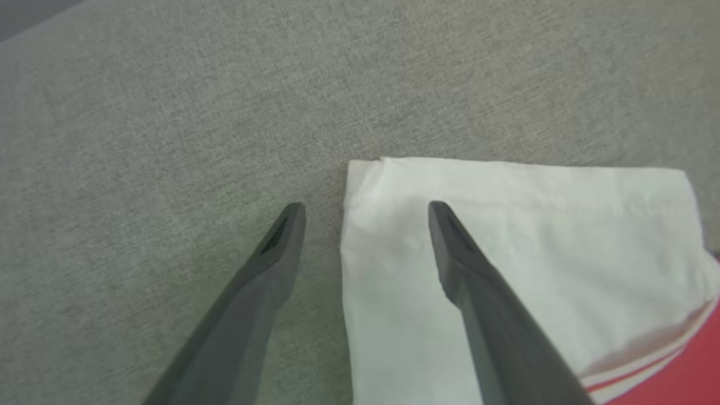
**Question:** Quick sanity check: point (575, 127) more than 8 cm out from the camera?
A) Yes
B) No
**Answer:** A)

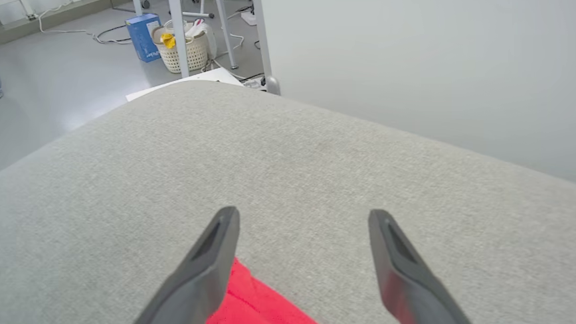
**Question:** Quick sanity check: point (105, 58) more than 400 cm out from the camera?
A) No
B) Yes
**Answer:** A)

